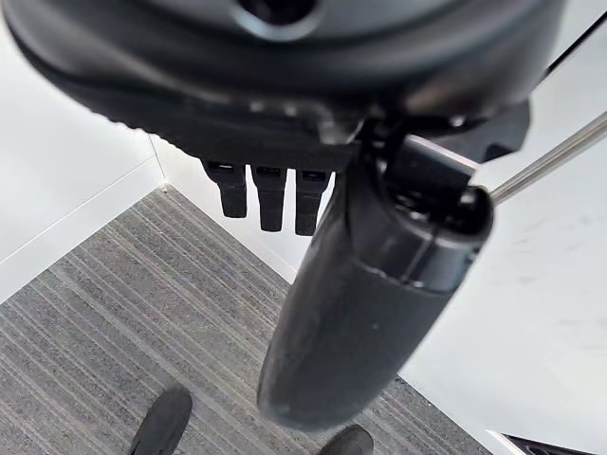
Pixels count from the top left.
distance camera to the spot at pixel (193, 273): 25.4 in
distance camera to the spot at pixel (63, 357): 20.9 in
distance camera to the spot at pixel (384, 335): 2.6 in
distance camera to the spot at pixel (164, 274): 24.8 in
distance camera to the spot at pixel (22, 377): 19.8 in
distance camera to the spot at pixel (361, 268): 2.3 in
